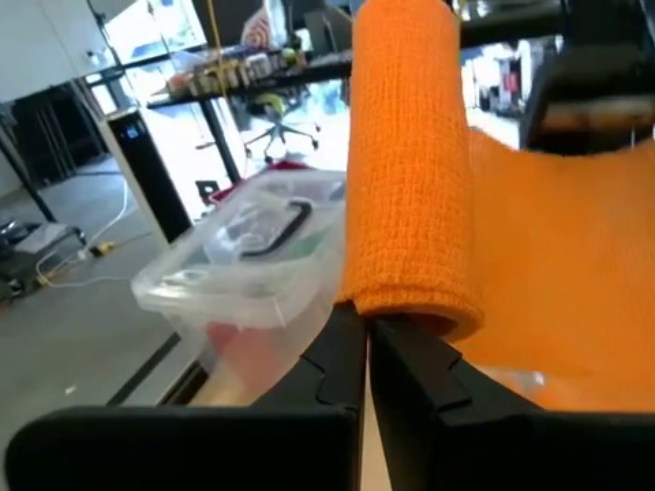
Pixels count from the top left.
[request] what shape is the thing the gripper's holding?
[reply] It's rolled into a cylinder.
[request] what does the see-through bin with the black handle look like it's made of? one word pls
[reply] Plastic
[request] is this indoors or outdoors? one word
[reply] Indoors
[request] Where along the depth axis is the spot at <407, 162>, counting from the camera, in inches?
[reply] 4.4 inches
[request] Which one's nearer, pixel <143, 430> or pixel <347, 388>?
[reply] Pixel <143, 430>
